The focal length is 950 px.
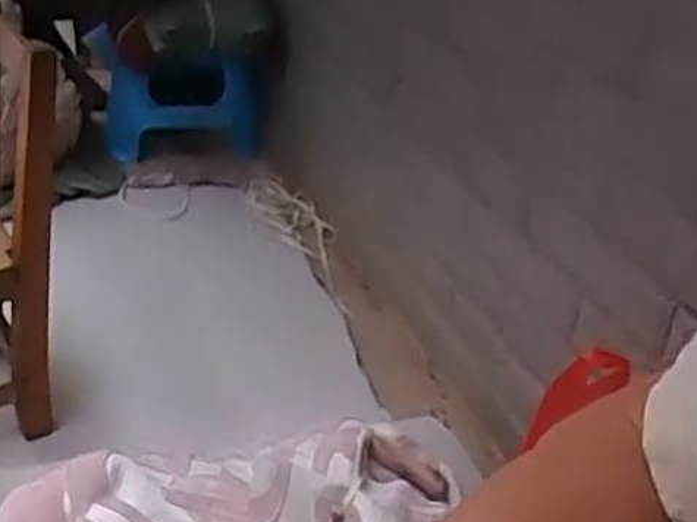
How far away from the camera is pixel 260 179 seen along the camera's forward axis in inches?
78.95

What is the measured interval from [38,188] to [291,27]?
1062 mm

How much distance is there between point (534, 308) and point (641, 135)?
37.9cm

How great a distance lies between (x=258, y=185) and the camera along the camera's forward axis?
1.961 metres

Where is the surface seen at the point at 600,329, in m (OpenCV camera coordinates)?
(0.267, 0.072, 1.042)

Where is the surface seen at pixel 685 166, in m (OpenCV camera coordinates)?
(0.274, -0.078, 0.804)

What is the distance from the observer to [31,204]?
40.16 inches

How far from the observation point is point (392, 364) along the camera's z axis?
1.392 metres

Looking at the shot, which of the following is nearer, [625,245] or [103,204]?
[625,245]

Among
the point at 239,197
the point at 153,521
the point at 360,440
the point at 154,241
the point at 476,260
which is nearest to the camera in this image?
the point at 153,521

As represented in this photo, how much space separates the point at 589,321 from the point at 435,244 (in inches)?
9.17

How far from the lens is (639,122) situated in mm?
752

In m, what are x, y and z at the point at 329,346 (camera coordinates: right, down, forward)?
(-0.029, 0.127, 1.411)

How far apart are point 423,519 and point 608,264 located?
339 millimetres

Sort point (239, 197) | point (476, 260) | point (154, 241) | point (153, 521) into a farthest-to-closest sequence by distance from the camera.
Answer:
point (239, 197), point (154, 241), point (476, 260), point (153, 521)

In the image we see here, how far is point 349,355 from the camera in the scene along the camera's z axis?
1.391 metres

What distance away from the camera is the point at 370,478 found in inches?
33.83

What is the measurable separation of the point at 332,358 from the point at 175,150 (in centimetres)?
86.5

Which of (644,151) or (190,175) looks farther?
(190,175)

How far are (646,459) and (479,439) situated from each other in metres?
0.914

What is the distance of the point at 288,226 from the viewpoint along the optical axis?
1.798m

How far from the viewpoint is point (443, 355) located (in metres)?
1.316

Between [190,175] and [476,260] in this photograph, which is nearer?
[476,260]
